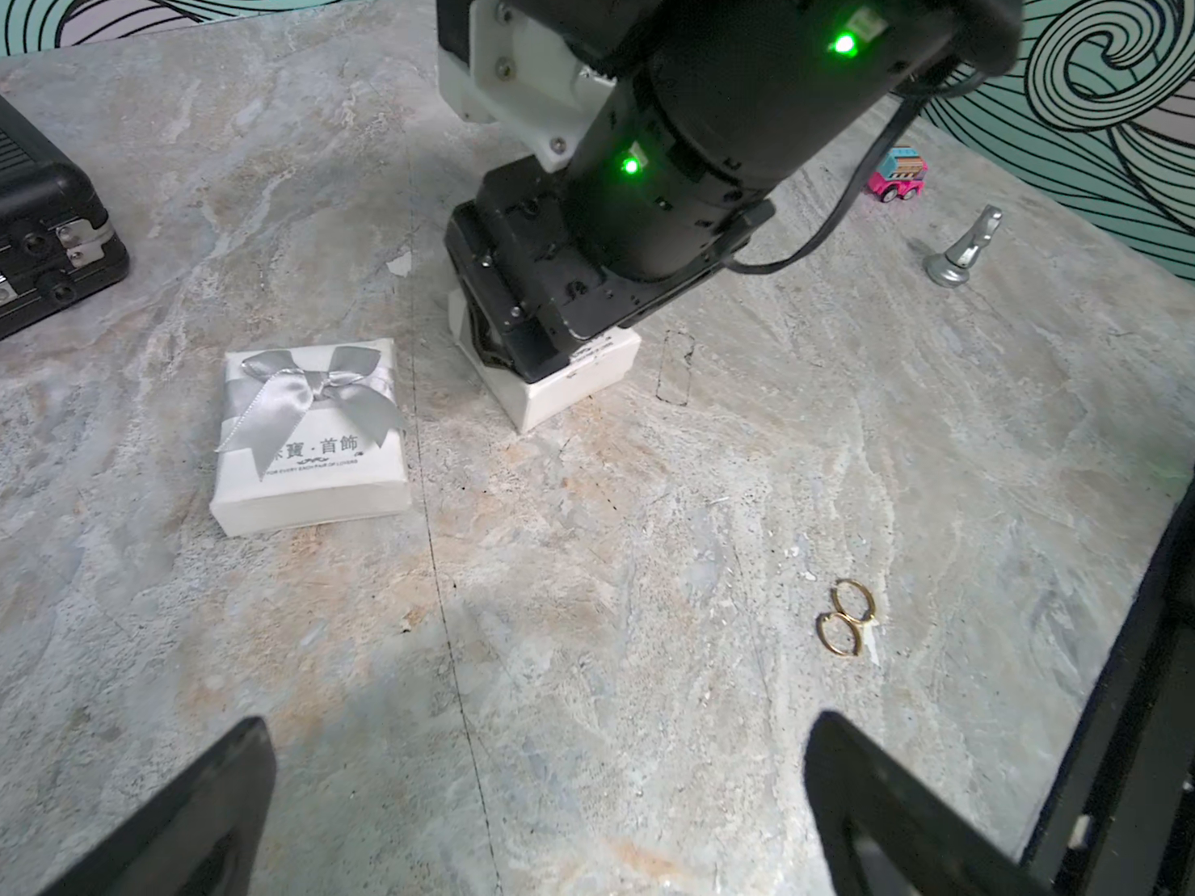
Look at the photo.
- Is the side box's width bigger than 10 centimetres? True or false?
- False
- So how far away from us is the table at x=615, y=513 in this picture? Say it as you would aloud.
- Twenty-seven centimetres
